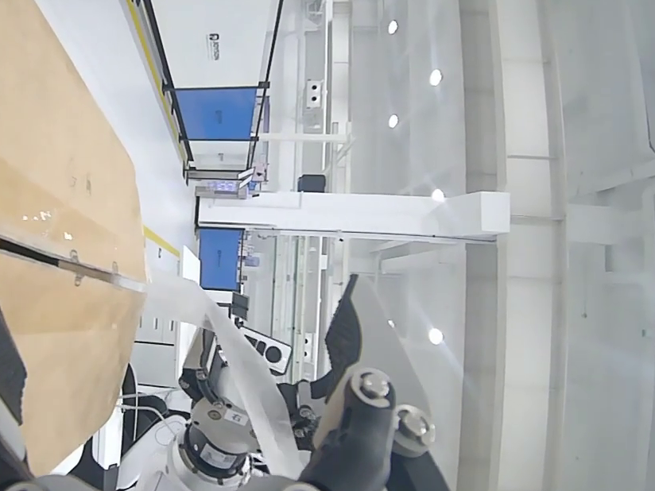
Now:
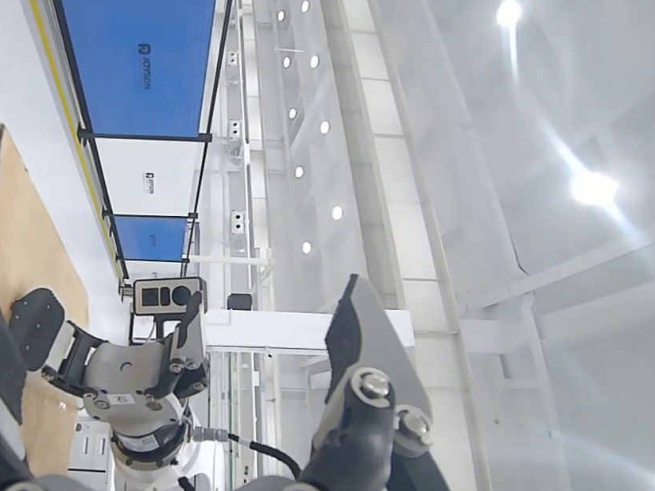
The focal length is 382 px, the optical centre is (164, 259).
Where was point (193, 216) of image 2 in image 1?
[264, 86]
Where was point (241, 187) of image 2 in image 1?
[320, 51]
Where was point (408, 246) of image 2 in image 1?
[520, 117]
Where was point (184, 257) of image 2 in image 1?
[252, 135]
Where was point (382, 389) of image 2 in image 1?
on the gripper
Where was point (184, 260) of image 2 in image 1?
[252, 139]
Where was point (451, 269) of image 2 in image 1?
[567, 146]
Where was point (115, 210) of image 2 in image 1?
[176, 83]
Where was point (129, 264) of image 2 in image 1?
[194, 144]
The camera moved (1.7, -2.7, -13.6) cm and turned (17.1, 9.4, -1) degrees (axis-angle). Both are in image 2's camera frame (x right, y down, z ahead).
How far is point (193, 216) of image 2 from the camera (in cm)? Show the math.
Match in image 1: (264, 86)
Lens distortion: small
Corrected for the turn = (264, 86) rotated by (-17.1, -9.4, 1) degrees = (195, 214)
Disparity in x = 195 - 193 = 2 px, too small to triangulate
Depth ≈ 438.1 cm
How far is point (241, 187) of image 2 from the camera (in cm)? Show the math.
Match in image 1: (320, 51)
Lens distortion: small
Corrected for the turn = (320, 51) rotated by (-17.1, -9.4, 1) degrees = (241, 190)
Disparity in y = 190 - 187 = 3 px, too small to triangulate
Depth ≈ 686.0 cm
